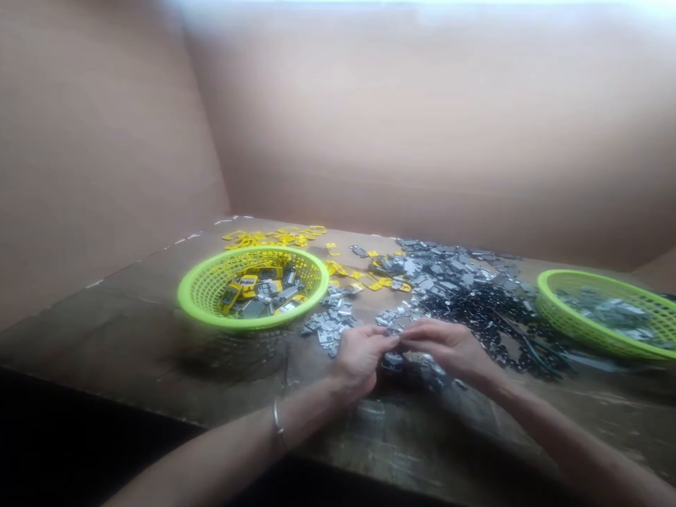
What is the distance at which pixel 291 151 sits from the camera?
23.32 inches

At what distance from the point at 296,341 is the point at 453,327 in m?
0.223

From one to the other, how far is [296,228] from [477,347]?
0.585 meters

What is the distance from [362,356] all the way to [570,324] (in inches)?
14.84

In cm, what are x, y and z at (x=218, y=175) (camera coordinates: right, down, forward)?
(-34.3, -30.0, 63.4)

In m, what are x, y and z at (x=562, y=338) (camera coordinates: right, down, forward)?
(0.389, 0.195, 0.384)

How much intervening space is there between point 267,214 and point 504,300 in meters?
0.699

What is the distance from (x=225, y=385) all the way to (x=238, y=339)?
0.251ft

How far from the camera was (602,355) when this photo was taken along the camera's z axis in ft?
1.222

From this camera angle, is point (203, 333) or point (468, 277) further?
point (468, 277)

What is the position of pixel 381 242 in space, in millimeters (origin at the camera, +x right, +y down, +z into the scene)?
(128, -43, 654)

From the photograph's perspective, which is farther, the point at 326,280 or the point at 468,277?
the point at 468,277

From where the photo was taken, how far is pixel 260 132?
575 millimetres

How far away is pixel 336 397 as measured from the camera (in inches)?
8.58

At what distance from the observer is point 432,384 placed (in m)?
0.295

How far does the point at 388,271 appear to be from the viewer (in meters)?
0.507

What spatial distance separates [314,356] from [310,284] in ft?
0.551

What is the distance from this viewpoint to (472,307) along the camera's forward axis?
42.5 centimetres

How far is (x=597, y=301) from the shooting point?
0.449 metres

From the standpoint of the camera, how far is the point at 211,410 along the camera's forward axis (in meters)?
0.257
